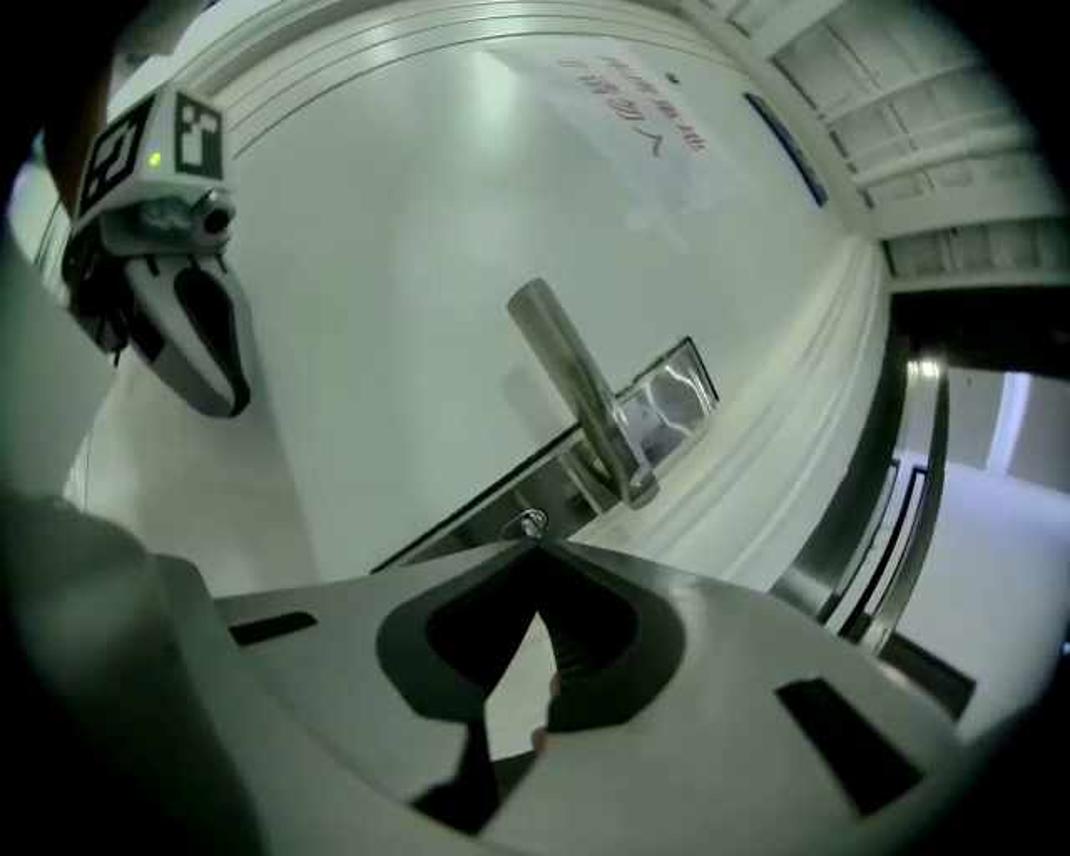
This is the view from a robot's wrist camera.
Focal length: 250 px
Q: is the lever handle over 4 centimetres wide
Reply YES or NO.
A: NO.
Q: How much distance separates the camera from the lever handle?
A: 9.8 centimetres.
